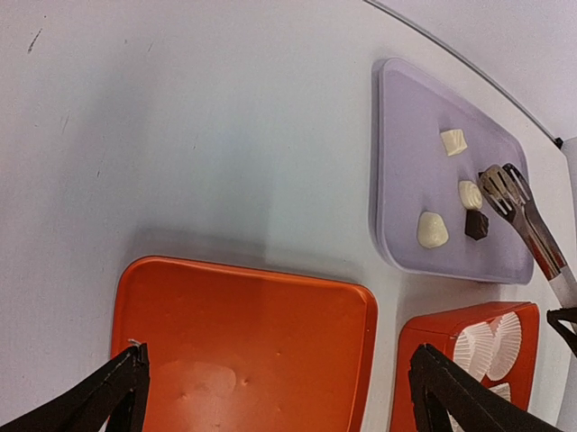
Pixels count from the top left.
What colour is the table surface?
The table surface is a pale grey-white.
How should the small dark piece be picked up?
Grip it gently with the tongs so it isn't crushed or dropped.
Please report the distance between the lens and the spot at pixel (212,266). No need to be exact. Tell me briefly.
Somewhere near 7 inches.
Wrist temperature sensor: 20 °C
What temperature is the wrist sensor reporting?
The wrist sensor is reporting 20 °C.
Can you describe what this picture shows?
Metal tongs reach over a tray holding a few small pale and dark pieces, with an empty tray and a box containing white paper cups nearby on a table.
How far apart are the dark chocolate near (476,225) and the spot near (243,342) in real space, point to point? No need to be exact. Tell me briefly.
My estimate is 10 inches.
